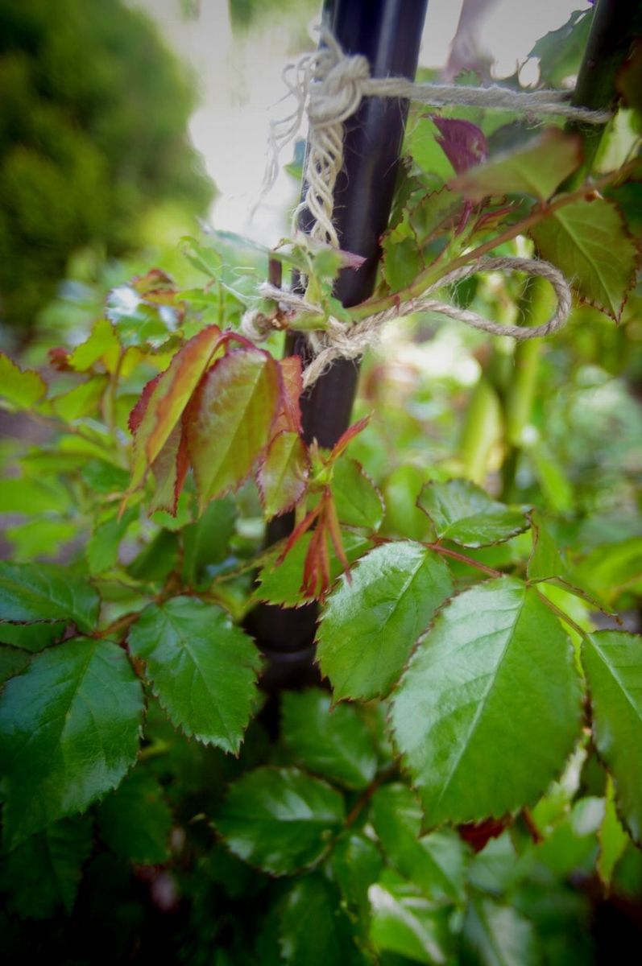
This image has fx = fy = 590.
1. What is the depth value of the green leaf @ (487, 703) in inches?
5.2 in
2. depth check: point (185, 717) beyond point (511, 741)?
Yes
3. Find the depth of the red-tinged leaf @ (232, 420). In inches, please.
5.0 in
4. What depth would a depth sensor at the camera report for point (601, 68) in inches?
5.8 in
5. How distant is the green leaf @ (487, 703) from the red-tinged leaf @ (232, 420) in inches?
3.3 in
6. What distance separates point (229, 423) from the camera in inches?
5.0 in
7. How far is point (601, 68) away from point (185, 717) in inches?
7.7 in
